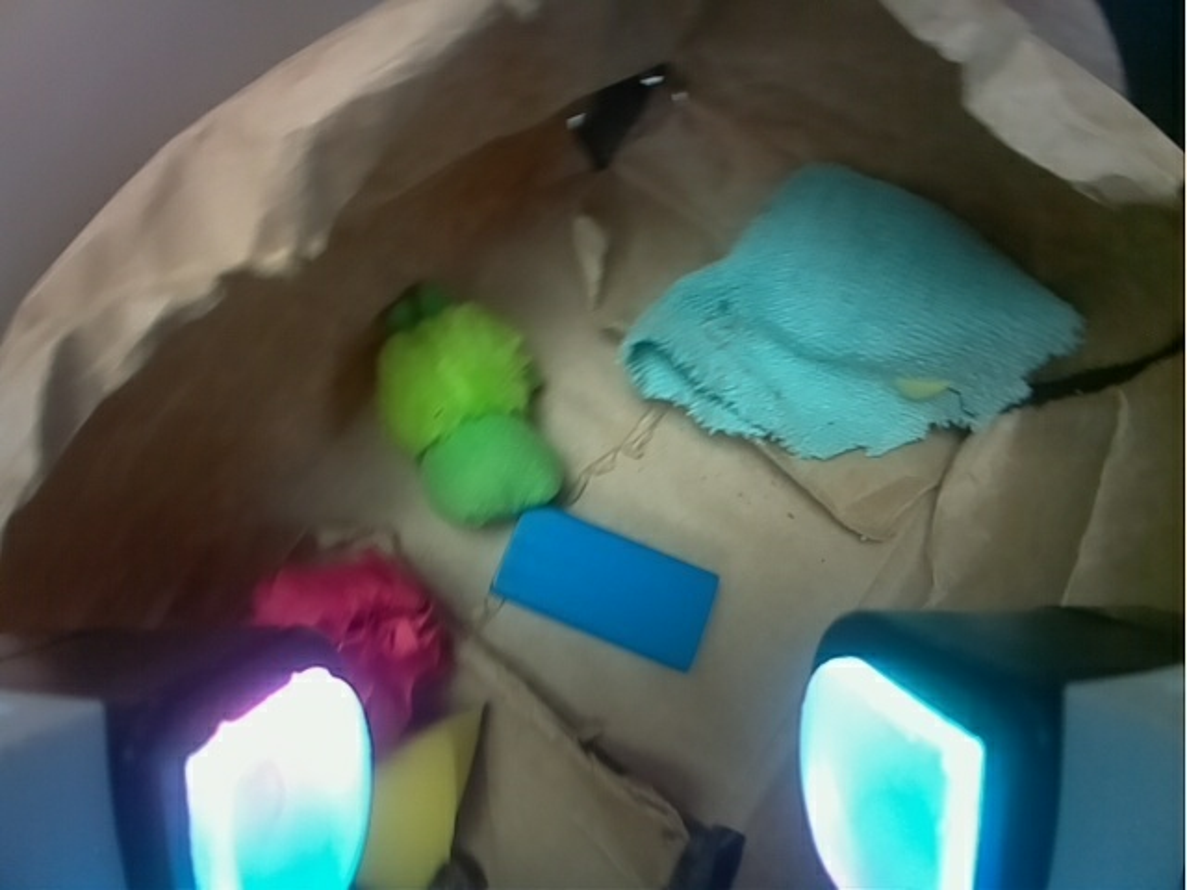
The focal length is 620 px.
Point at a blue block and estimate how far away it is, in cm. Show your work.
Location: (566, 570)
Edges: (509, 546), (703, 625)
Size in the image = √((703 - 509)² + (625 - 546)²) = 209 px
Actual size ≈ 6.1 cm
Depth = focal length × actual size / size in the image = 620 × 6.1 / 209 = 18.1 cm
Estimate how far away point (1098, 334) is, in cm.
14.1
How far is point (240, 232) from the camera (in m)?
0.097
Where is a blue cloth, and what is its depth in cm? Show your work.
Location: (855, 292)
Edges: (753, 436), (966, 224)
Size in the image = √((966 - 753)² + (436 - 224)²) = 301 px
Actual size ≈ 8.2 cm
Depth = focal length × actual size / size in the image = 620 × 8.2 / 301 = 16.9 cm
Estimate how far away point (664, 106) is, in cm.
19.4
